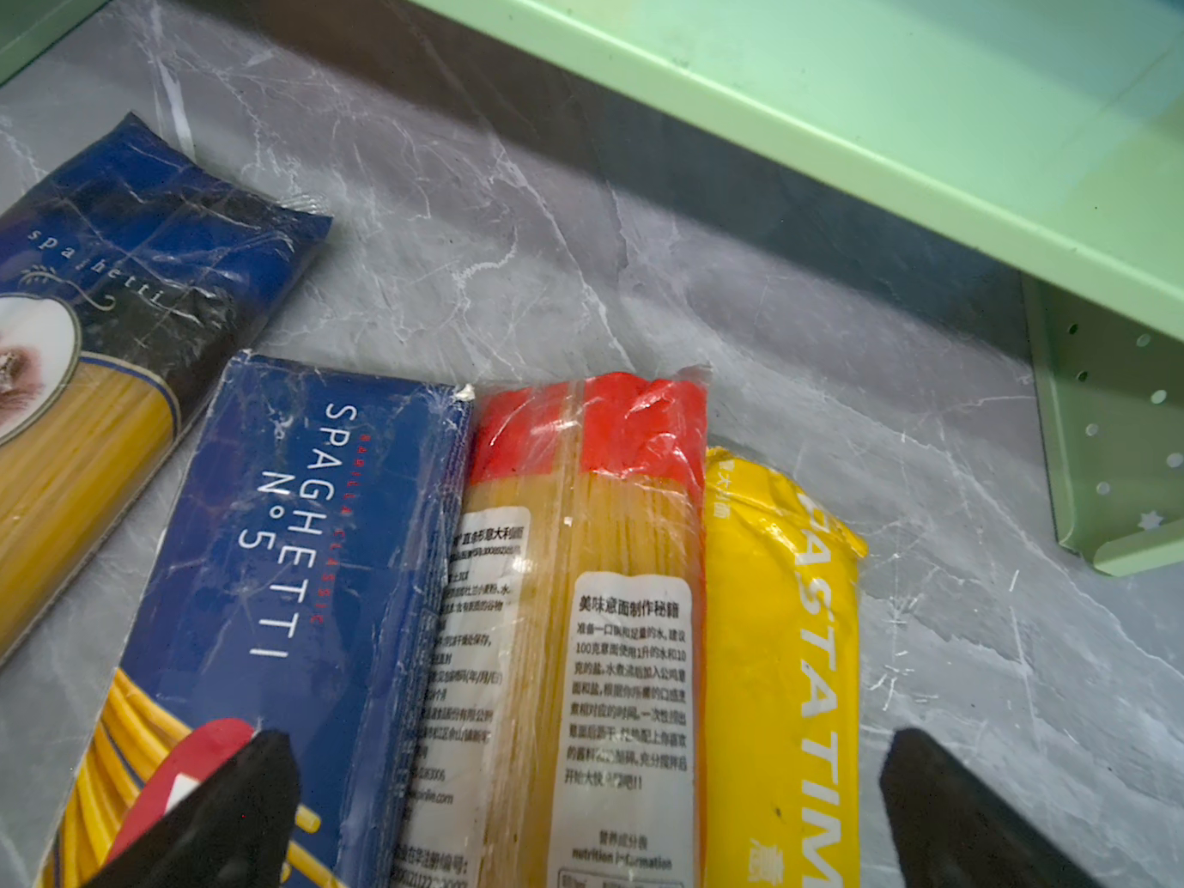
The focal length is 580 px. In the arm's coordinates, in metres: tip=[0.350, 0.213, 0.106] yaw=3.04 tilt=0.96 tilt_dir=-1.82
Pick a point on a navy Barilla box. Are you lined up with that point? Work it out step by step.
Navy Barilla box: pixel (294, 599)
Spot straight below the gripper: (543, 755)
Gap right in the picture ≈ -0.064 m
Gap up in the picture ≈ 0.033 m
Picture right, in the arm's axes = (cos(yaw), sin(yaw)) = (cos(3.04), sin(3.04)) = (-0.995, 0.101)
Picture up, in the arm's axes = (-sin(yaw), cos(yaw)) = (-0.101, -0.995)
Move = gap right × picture right + gap up × picture up = -0.064 × (-0.995, 0.101) + 0.033 × (-0.101, -0.995) = (0.060, -0.039) m
Target = tip + move = (0.350, 0.213) + (0.060, -0.039) = (0.410, 0.174) m
Length of the move = √(0.060² + (-0.039)²) = 0.072 m
Lined up (within 0.02 m)? 0.072 ≥ 0.02, so no
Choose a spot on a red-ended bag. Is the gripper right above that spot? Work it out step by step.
Red-ended bag: pixel (579, 643)
Spot straight below the gripper: (543, 755)
Gap right in the picture ≈ 0.008 m
Gap up in the picture ≈ 0.025 m
Picture right, in the arm's axes = (cos(yaw), sin(yaw)) = (cos(3.04), sin(3.04)) = (-0.995, 0.101)
Picture up, in the arm's axes = (-sin(yaw), cos(yaw)) = (-0.101, -0.995)
Move = gap right × picture right + gap up × picture up = 0.008 × (-0.995, 0.101) + 0.025 × (-0.101, -0.995) = (-0.010, -0.024) m
Target = tip + move = (0.350, 0.213) + (-0.010, -0.024) = (0.340, 0.189) m
Length of the move = √((-0.010)² + (-0.024)²) = 0.026 m
Lined up (within 0.02 m)? 0.026 ≥ 0.02, so no
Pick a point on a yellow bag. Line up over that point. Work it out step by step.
Yellow bag: pixel (783, 687)
Spot straight below the gripper: (543, 755)
Gap right in the picture ≈ 0.072 m
Gap up in the picture ≈ 0.016 m
Picture right, in the arm's axes = (cos(yaw), sin(yaw)) = (cos(3.04), sin(3.04)) = (-0.995, 0.101)
Picture up, in the arm's axes = (-sin(yaw), cos(yaw)) = (-0.101, -0.995)
Move = gap right × picture right + gap up × picture up = 0.072 × (-0.995, 0.101) + 0.016 × (-0.101, -0.995) = (-0.073, -0.009) m
Target = tip + move = (0.350, 0.213) + (-0.073, -0.009) = (0.277, 0.204) m
Length of the move = √((-0.073)² + (-0.009)²) = 0.074 m
Lined up before the move (within 0.02 m)? 0.074 ≥ 0.02, so no
